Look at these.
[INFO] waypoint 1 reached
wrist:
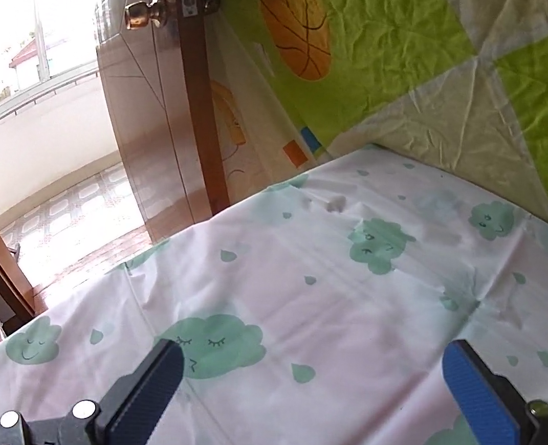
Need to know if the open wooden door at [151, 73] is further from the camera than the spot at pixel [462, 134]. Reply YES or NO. YES.
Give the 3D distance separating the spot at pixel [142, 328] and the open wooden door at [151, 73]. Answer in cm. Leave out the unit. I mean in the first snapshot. 55
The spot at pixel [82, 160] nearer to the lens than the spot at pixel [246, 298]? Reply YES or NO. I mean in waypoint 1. NO.
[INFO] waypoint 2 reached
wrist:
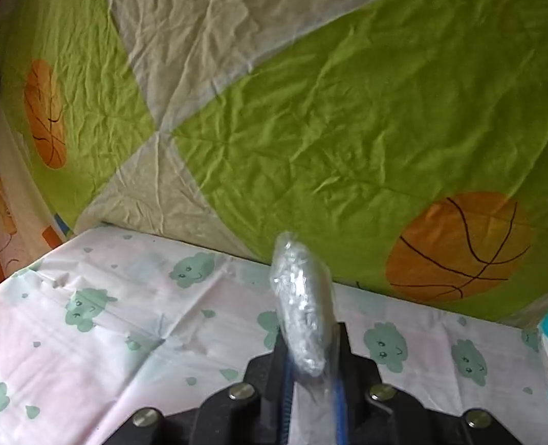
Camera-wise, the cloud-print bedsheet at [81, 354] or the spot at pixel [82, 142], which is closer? cloud-print bedsheet at [81, 354]
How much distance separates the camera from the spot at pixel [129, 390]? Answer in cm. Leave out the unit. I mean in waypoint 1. 8
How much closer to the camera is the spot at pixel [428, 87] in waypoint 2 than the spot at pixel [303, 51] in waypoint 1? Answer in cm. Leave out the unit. 16
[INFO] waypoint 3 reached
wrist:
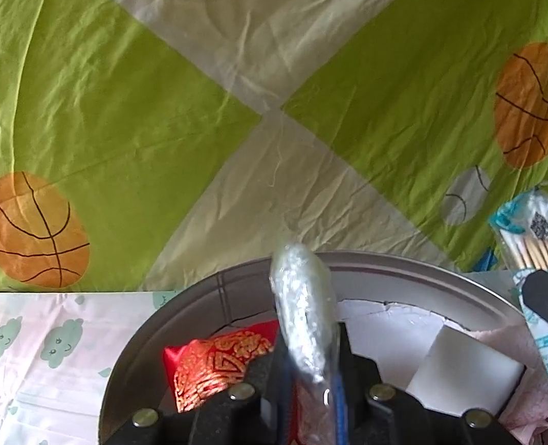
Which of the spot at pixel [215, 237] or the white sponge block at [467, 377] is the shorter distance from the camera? white sponge block at [467, 377]
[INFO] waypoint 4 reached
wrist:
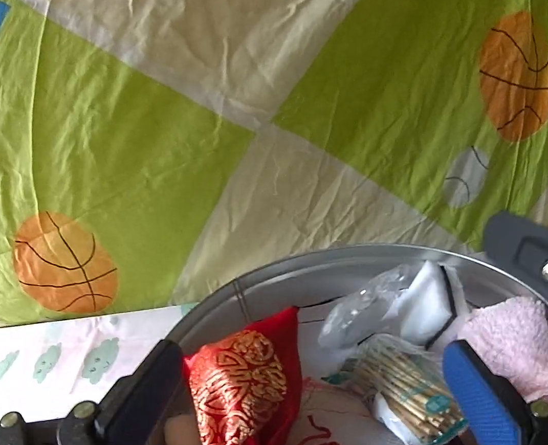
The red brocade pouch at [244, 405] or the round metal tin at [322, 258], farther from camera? round metal tin
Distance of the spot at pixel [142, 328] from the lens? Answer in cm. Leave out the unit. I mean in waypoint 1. 18
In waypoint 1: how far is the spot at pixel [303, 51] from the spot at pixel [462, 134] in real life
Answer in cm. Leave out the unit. 23
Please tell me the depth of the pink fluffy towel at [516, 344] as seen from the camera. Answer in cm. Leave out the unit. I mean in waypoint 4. 13
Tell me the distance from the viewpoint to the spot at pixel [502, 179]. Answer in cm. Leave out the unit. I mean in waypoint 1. 24
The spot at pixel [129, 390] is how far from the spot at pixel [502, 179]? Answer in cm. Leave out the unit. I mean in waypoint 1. 32
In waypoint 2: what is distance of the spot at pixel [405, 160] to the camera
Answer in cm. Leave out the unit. 24
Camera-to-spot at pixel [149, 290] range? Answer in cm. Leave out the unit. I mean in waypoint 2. 29
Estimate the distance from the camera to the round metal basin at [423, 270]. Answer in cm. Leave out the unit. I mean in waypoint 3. 23
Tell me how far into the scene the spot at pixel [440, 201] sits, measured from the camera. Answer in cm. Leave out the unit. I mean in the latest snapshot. 31
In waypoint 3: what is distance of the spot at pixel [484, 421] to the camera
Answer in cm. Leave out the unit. 5
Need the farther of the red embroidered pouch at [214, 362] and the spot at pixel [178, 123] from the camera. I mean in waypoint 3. spot at pixel [178, 123]
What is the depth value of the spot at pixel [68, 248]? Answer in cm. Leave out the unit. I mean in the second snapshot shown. 33
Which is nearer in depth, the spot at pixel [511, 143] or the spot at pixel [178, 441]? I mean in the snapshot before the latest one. spot at pixel [178, 441]
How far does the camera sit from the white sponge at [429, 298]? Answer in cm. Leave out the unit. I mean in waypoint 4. 19
